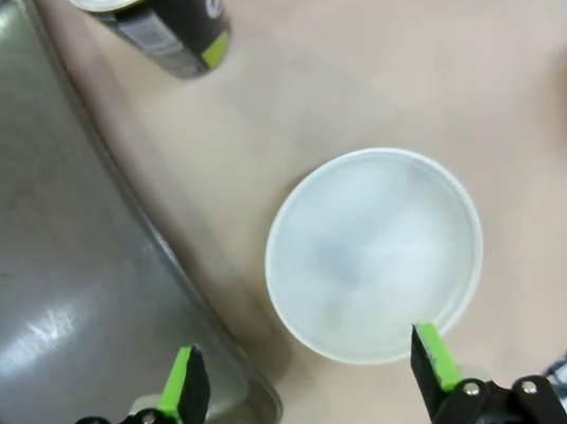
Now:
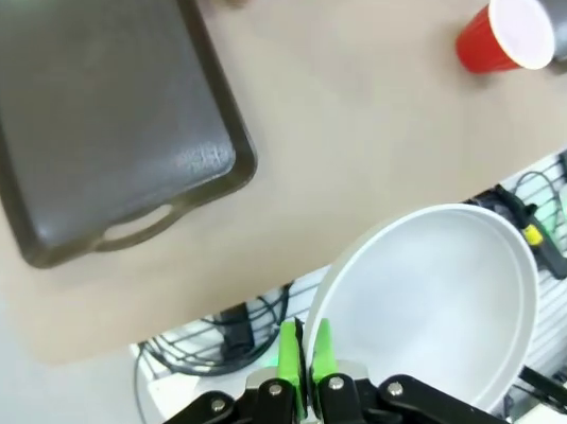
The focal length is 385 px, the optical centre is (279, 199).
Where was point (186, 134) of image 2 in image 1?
hidden
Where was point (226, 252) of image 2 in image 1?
out of view
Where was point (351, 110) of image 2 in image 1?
[437, 252]
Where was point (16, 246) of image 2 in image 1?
out of view
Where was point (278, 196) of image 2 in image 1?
[337, 407]
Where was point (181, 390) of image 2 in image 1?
out of view
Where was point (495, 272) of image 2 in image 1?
out of view
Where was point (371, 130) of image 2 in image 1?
[467, 273]
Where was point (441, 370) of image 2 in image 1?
out of view
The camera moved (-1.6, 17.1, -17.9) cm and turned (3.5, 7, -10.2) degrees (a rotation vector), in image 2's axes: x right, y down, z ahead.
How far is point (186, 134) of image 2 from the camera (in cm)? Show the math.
Match in image 1: hidden, so can't triangulate
Depth by eye ≈ 38.3 cm
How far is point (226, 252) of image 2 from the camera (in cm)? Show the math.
Match in image 1: out of view, so can't triangulate
Depth by eye ≈ 41.0 cm
